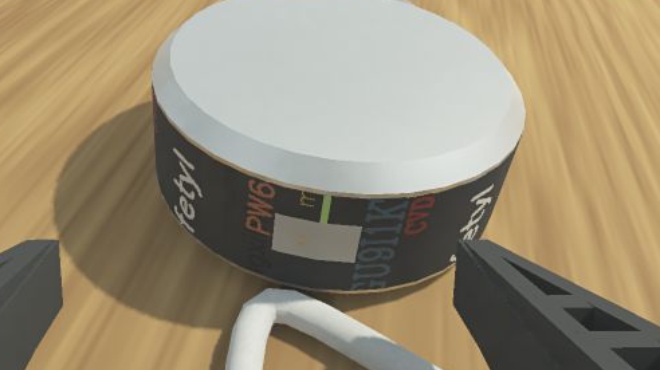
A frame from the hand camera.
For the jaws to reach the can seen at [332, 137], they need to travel 14mm to the right, 21mm up and 13mm forward.
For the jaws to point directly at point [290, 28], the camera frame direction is up.
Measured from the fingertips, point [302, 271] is 18mm away.
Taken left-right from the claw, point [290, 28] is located 8mm to the right.
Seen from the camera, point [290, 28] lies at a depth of 148mm.
